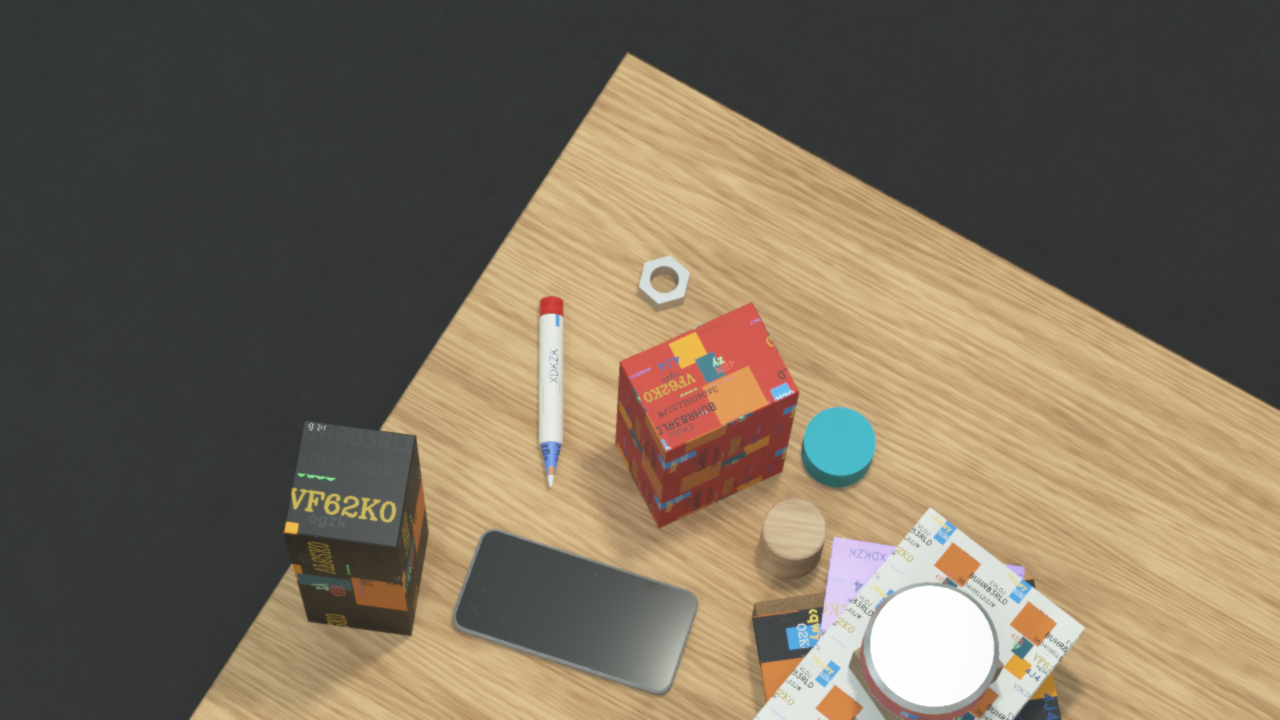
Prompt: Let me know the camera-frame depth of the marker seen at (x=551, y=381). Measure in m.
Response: about 2.23 m

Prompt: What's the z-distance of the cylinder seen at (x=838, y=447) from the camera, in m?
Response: about 2.20 m

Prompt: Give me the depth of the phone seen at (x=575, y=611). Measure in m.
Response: about 2.18 m

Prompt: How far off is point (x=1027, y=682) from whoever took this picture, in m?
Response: about 2.09 m

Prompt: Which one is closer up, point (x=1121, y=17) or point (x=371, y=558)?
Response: point (x=371, y=558)

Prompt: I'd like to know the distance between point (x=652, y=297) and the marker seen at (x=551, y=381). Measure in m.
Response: about 0.09 m

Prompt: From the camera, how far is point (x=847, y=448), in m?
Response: about 2.20 m

